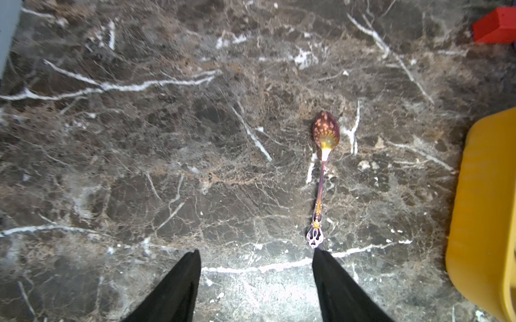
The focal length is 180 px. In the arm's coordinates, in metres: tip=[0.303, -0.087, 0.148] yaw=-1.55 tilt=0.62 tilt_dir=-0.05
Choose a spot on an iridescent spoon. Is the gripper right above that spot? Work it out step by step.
Iridescent spoon: pixel (326, 133)
Going straight down, the gripper lands at: (248, 216)
Gap right in the picture ~ 0.099 m
Gap up in the picture ~ 0.096 m
Picture right, in the arm's axes = (cos(yaw), sin(yaw)) = (cos(-1.55), sin(-1.55)) = (0.021, -1.000)
Picture up, in the arm's axes = (-sin(yaw), cos(yaw)) = (1.000, 0.021)
Move = gap right * picture right + gap up * picture up = 0.099 * (0.021, -1.000) + 0.096 * (1.000, 0.021) = (0.098, -0.097) m
New position = tip + move = (0.303, -0.087) + (0.098, -0.097) = (0.401, -0.184) m
Distance to move = sqrt(0.098**2 + (-0.097)**2) = 0.138 m
Lined up (within 0.02 m)? 0.138 >= 0.02, so no
